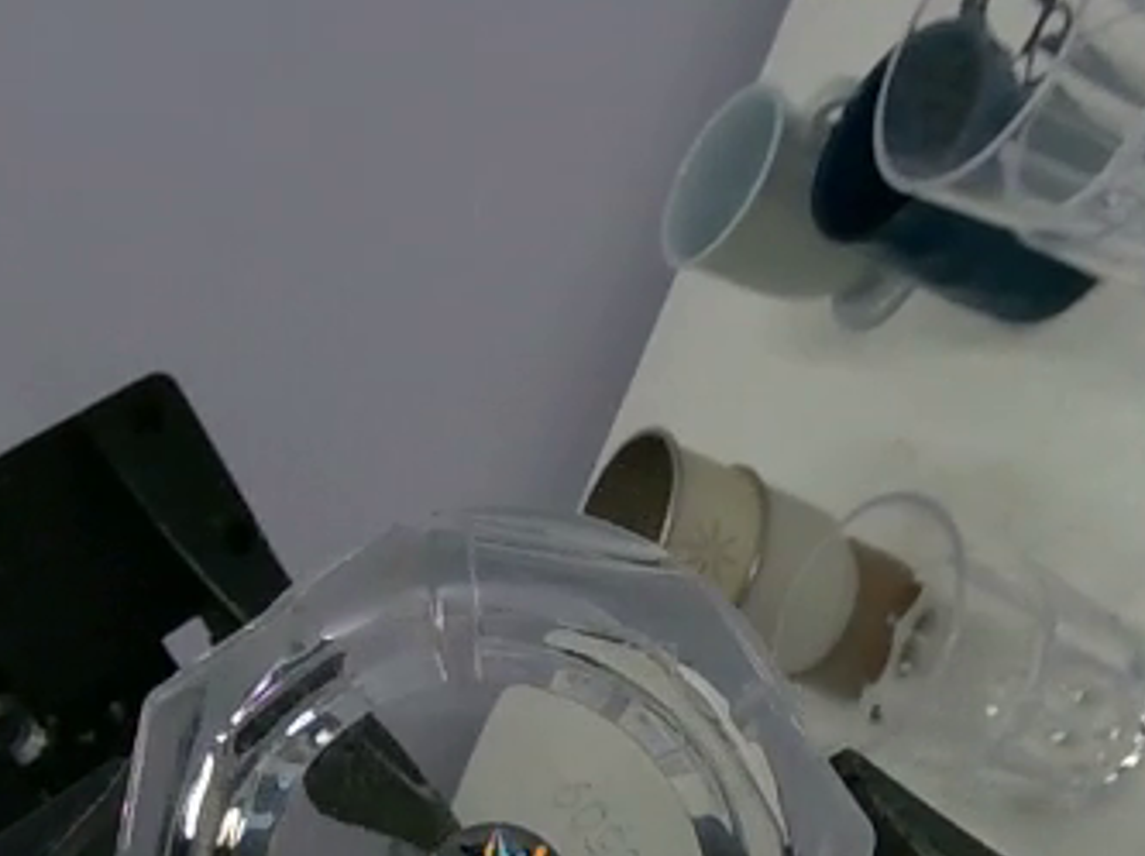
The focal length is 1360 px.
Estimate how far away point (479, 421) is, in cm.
84.1
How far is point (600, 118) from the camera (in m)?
0.83
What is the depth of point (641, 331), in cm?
86.3
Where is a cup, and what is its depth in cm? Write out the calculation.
Position in the image: (981, 668)
Edges: (801, 564), (1137, 766)
Size in pixels = sqrt((1137 - 801)^2 + (766 - 564)^2) = 392 px
Real size: about 13.1 cm
Distance from the camera = focal length * real size / size in pixels = 1360 * 13.1 / 392 = 45.4 cm
